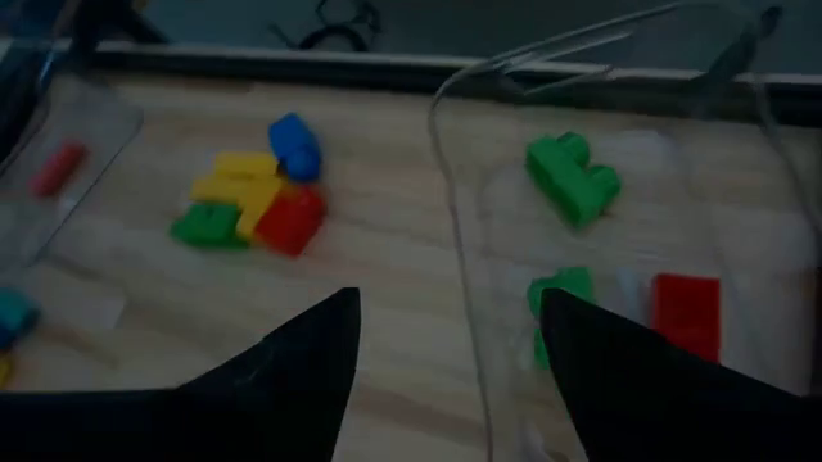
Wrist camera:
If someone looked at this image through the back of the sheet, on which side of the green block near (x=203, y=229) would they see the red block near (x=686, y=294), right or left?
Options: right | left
left
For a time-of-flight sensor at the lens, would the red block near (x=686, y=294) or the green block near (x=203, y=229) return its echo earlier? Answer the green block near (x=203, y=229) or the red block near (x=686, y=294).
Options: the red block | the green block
the red block
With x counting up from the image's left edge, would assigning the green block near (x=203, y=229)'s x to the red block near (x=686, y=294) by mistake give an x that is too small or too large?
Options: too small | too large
too small
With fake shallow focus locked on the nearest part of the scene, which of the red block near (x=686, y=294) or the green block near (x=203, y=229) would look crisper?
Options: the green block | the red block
the red block
